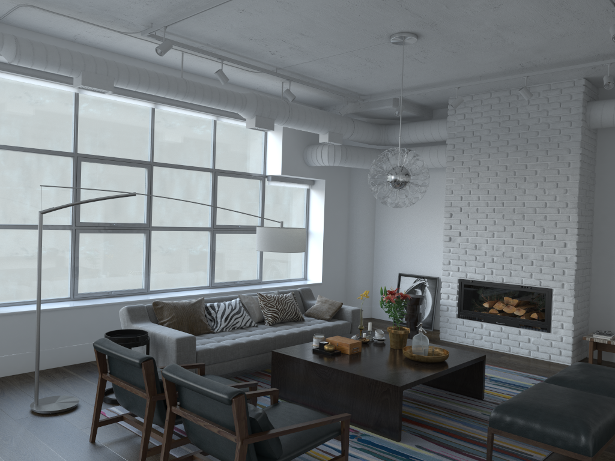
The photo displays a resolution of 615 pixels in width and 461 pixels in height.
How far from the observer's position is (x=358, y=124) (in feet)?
24.5

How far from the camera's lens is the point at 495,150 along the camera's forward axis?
6594 mm

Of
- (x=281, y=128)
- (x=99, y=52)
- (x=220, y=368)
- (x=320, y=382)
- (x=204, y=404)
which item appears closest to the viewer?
(x=204, y=404)

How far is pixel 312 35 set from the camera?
485 cm

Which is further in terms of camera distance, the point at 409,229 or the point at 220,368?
the point at 409,229

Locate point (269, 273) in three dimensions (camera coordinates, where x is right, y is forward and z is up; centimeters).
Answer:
(-209, 2924, -236)

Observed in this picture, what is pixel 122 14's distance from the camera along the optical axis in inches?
177

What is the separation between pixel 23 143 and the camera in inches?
706

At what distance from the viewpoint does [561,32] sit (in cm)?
459

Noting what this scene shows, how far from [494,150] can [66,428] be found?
17.9 feet

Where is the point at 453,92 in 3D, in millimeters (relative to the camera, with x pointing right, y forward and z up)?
(1865, 6791, 1757)

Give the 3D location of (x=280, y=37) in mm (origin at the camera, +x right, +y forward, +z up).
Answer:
(-248, 4941, 1791)

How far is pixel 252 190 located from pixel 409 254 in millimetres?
20823

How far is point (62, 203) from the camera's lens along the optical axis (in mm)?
19124

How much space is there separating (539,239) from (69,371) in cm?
528

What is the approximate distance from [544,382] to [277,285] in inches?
173

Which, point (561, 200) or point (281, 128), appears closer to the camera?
point (561, 200)

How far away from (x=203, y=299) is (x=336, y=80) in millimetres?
3039

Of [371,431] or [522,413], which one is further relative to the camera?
[371,431]

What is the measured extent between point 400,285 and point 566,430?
5180mm

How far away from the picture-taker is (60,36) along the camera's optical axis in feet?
16.8

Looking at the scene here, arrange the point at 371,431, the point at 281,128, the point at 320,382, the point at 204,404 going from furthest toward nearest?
the point at 281,128
the point at 320,382
the point at 371,431
the point at 204,404

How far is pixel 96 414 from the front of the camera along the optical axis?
3.59 m
